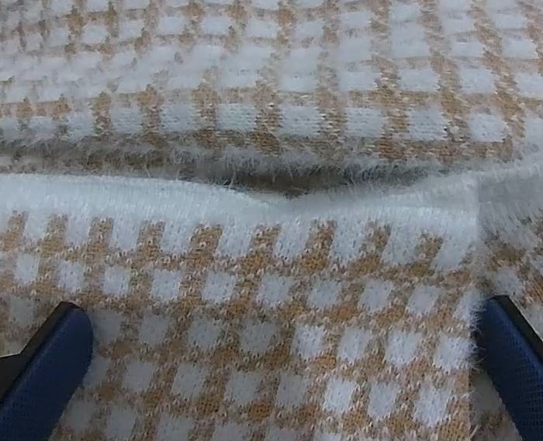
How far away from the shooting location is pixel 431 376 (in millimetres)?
99

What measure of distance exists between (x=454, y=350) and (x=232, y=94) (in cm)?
7.8

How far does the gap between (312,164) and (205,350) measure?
5.0 centimetres

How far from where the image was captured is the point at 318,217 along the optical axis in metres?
0.10

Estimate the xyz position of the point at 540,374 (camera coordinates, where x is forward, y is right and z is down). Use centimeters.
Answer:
(8.0, 5.2, 3.1)

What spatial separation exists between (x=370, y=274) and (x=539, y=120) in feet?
0.17

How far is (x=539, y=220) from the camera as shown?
0.327 ft

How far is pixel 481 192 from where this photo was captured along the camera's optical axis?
10.2 cm

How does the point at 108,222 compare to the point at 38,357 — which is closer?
the point at 38,357

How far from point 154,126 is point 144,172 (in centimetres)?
1.5

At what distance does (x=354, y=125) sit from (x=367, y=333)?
0.152 feet

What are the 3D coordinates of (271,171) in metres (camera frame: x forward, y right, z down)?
(0.114, 0.000, -0.012)

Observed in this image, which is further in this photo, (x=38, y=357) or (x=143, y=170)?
(x=143, y=170)

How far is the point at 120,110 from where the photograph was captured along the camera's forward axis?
11.3 cm

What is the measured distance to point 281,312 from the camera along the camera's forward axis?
10.6 cm

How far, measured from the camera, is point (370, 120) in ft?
0.34

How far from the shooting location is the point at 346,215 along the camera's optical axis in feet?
0.34

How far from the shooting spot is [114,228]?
11.1 cm

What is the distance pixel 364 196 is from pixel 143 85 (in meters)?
0.06

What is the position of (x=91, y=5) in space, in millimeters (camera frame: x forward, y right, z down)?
(128, -56, -65)
